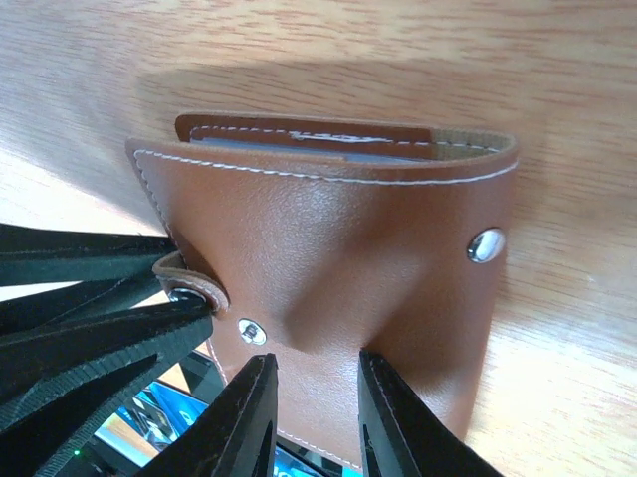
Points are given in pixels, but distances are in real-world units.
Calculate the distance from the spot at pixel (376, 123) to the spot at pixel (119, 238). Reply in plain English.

Measured in 3D, the distance from the spot at pixel (376, 123) to the spot at pixel (119, 238) is 0.073 m.

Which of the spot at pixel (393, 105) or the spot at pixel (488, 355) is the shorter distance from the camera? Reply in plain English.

Looking at the spot at pixel (393, 105) and the spot at pixel (488, 355), what sits nearer the lens is the spot at pixel (393, 105).

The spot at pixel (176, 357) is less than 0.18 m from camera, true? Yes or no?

yes

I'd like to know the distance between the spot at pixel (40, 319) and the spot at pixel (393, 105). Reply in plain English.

A straight line from the spot at pixel (40, 319) to the spot at pixel (393, 105) would be 0.110 m long.

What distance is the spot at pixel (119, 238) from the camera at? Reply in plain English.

From the viewpoint of this photo, the spot at pixel (119, 238) is 0.103 m away.

